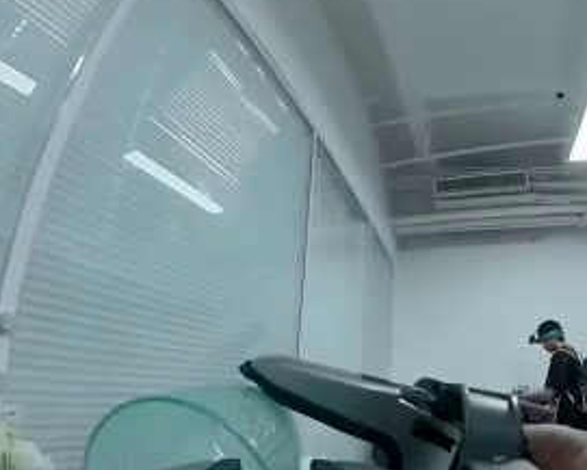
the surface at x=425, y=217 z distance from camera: 3.414 metres
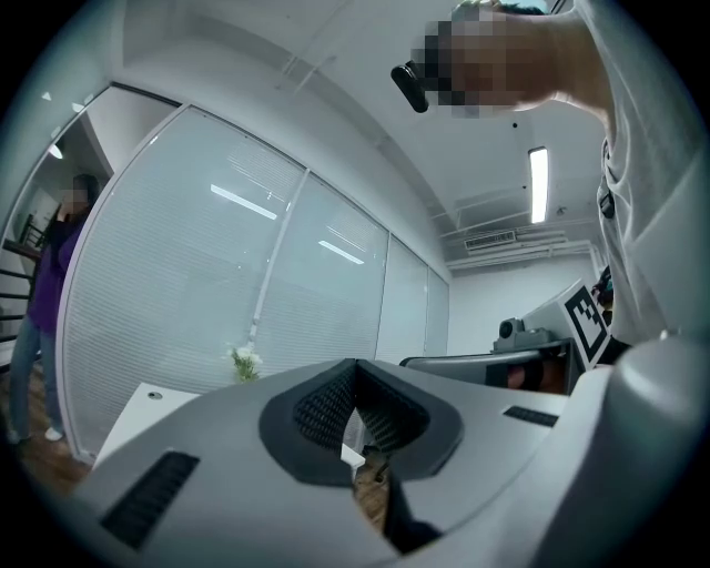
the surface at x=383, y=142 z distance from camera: 1.838 metres
